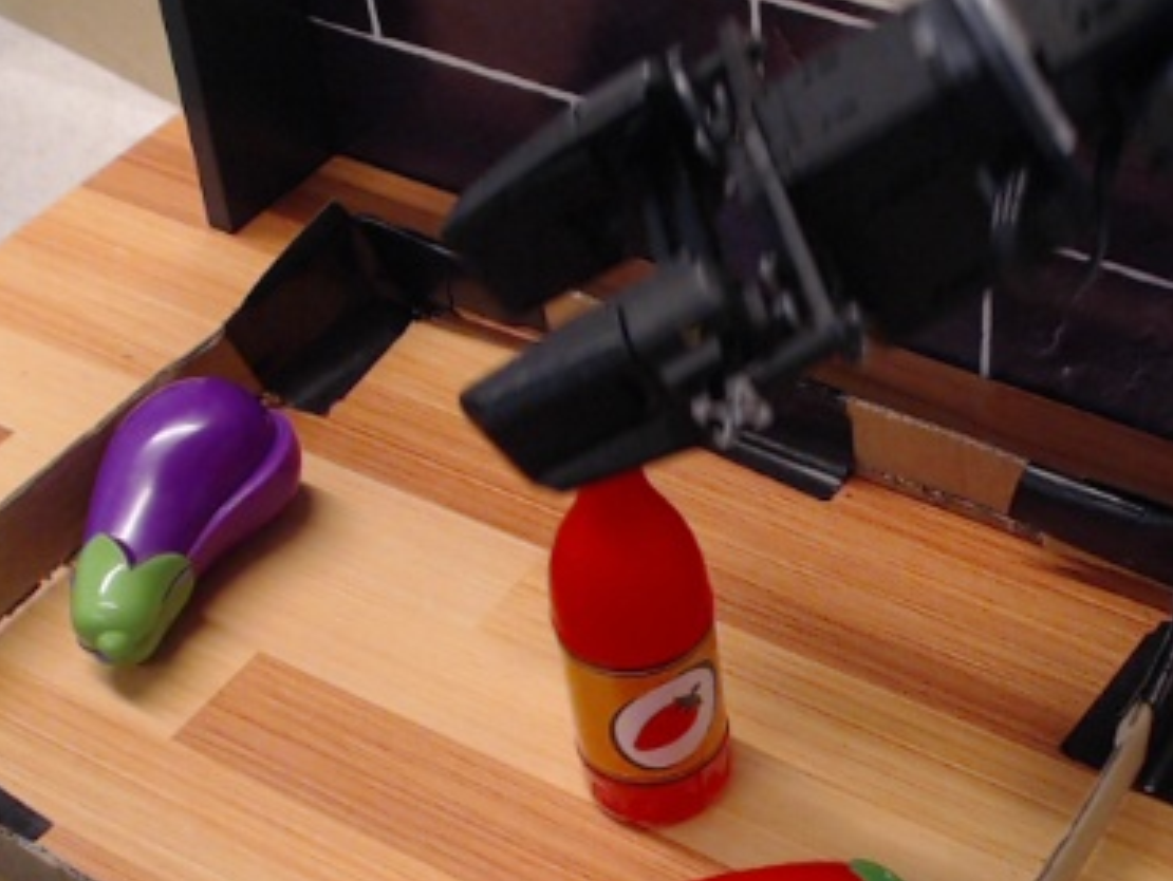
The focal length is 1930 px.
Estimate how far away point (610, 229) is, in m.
0.376
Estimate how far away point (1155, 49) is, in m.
0.327
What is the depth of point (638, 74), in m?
0.361
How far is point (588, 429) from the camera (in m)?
0.336
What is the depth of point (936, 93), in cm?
32.2
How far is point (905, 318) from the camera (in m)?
0.355
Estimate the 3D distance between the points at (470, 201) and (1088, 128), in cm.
11.8
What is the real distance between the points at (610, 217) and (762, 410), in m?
0.080
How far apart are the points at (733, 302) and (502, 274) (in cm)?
8.1
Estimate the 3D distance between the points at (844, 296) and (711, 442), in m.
0.034
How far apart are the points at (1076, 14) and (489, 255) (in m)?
0.124
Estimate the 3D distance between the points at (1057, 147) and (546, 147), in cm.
9.8
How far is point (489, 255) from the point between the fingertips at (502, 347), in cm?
2.6
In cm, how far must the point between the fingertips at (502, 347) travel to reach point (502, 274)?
2.6
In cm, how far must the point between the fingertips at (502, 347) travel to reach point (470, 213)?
2.9
